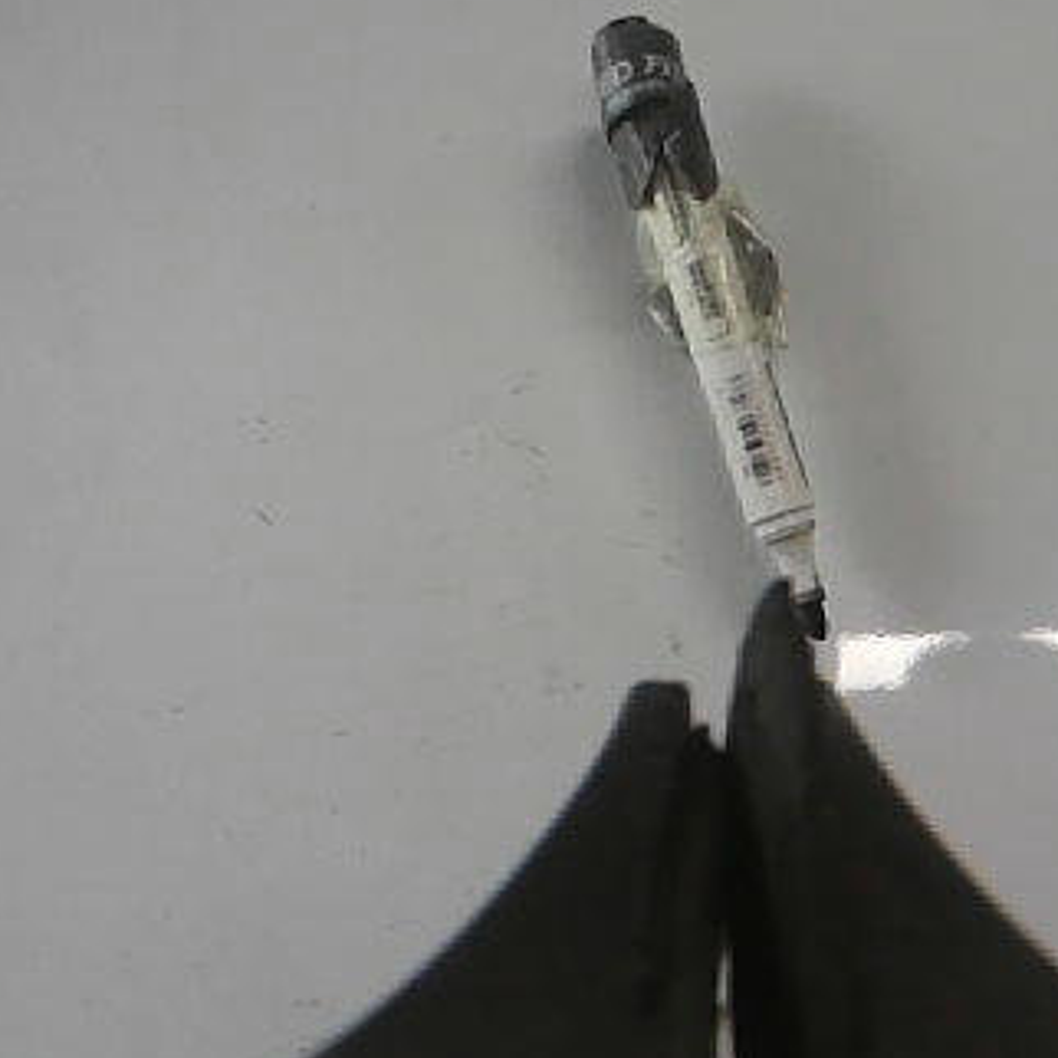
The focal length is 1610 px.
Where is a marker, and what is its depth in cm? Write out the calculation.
Location: (711, 267)
Edges: (642, 19), (803, 619)
Size in the image = √((803 − 642)² + (619 − 19)²) = 621 px
Physical size ≈ 13.0 cm
Depth = focal length × physical size ÷ size in the image = 1610 × 13.0 ÷ 621 = 33.7 cm
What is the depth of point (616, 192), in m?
0.36
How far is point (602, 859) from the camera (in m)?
0.09
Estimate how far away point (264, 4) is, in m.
0.37
